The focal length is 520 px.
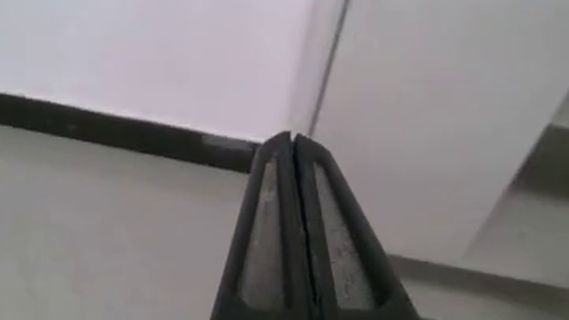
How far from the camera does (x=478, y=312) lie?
0.762 metres

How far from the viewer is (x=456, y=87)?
0.502m

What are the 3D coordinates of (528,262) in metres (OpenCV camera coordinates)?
(0.316, 0.133, 0.681)

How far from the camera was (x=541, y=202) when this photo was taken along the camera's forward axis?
757 millimetres

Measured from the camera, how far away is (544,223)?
0.732 m

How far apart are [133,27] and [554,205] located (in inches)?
26.02

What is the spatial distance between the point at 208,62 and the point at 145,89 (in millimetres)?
114

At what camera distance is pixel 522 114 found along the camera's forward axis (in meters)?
0.518

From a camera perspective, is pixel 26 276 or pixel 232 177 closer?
pixel 26 276

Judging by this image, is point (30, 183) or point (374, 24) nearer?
point (374, 24)

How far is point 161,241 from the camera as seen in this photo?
2.415ft

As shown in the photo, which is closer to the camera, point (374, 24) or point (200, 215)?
point (374, 24)

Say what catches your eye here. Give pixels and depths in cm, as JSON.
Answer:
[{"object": "cabinet", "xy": [489, 57], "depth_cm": 48.1}]

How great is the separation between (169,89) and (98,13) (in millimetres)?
150

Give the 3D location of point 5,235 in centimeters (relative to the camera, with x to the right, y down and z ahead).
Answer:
(-39.3, 10.6, 69.0)

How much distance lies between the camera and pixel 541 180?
0.790 meters

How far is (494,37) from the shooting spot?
1.539 feet

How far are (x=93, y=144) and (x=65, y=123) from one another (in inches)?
2.24
